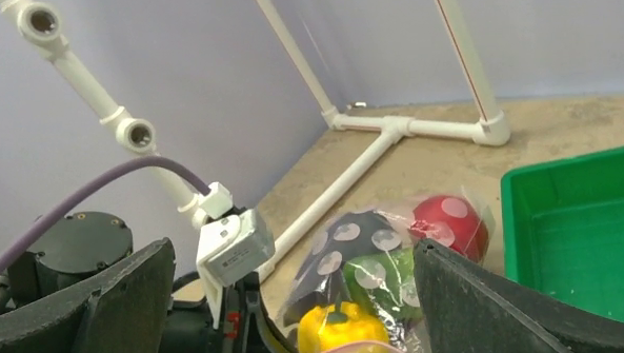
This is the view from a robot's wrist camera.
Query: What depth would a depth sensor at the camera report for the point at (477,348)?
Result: Around 99 mm
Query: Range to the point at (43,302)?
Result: Around 89 mm
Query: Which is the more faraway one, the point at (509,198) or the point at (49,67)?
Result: The point at (49,67)
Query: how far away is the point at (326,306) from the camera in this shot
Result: Around 391 mm
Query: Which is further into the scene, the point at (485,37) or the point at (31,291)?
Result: The point at (485,37)
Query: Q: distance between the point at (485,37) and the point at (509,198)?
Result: Around 351 mm
